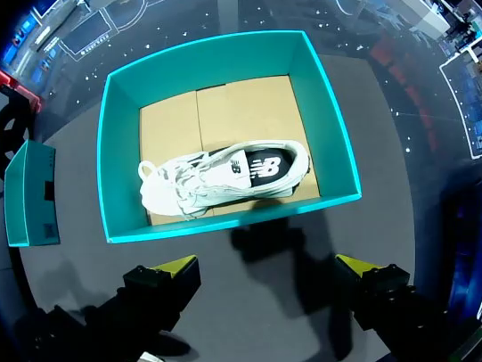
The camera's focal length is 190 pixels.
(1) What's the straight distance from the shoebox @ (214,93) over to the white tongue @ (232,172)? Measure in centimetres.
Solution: 22.2 centimetres.
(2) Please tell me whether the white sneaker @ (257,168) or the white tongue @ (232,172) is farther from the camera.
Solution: The white sneaker.
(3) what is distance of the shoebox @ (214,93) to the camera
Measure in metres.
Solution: 0.357 metres.
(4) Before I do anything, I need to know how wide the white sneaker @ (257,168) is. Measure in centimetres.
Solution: 7.3 centimetres.
